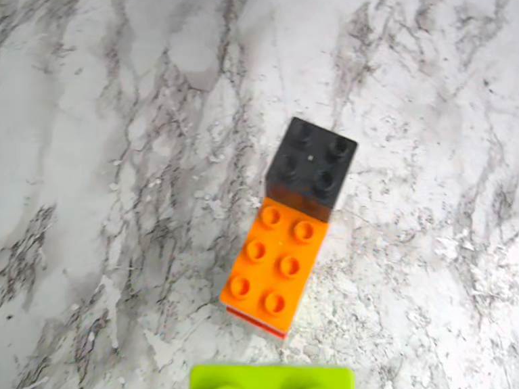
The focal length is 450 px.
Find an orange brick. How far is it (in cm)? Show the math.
Position in the image: (263, 289)
Edges: (250, 323), (298, 211)
Apparent size = sqrt((298 - 250)**2 + (323 - 211)**2) = 122 px
True size ~ 4.9 cm
Distance from the camera = focal length * true size / apparent size = 450 * 4.9 / 122 = 18.1 cm
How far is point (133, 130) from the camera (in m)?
0.35
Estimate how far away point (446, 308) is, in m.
0.31
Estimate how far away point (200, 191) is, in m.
0.33
